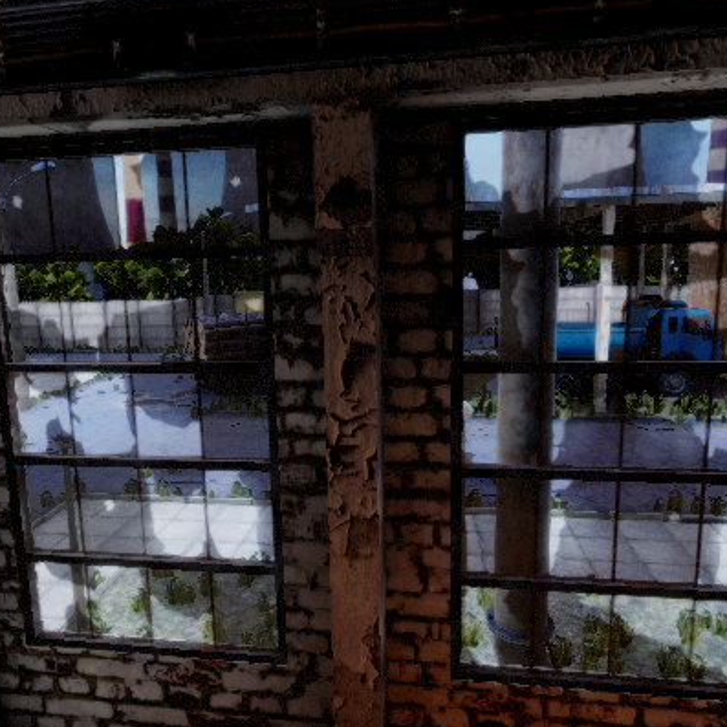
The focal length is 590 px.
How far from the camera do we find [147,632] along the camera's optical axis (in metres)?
8.95

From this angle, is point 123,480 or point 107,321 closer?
point 123,480

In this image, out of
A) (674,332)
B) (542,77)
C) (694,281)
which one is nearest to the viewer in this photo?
(542,77)

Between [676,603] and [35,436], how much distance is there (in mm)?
20120

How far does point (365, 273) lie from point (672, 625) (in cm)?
865

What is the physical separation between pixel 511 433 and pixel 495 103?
335cm

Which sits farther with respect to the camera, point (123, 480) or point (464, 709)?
point (123, 480)

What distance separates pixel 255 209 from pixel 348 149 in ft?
63.7

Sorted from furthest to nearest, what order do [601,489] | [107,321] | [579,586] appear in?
[107,321] > [601,489] > [579,586]

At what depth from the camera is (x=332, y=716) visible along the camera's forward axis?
5.92 m

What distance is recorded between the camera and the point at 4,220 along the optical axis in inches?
924

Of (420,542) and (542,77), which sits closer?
(542,77)

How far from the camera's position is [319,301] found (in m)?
5.25

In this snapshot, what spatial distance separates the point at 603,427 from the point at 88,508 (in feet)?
54.7

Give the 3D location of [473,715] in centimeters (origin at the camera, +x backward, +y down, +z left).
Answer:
(-576, 340, -105)

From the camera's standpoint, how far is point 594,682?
561cm

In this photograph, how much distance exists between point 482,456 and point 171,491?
358 inches

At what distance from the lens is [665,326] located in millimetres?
24760

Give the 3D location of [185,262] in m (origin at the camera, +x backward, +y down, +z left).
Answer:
(-47.76, -8.33, 14.81)

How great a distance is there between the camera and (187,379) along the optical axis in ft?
102

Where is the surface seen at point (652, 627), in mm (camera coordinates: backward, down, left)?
(-9582, 4176, -4549)

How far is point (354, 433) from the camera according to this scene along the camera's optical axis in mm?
4584

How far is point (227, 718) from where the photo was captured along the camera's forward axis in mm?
6051
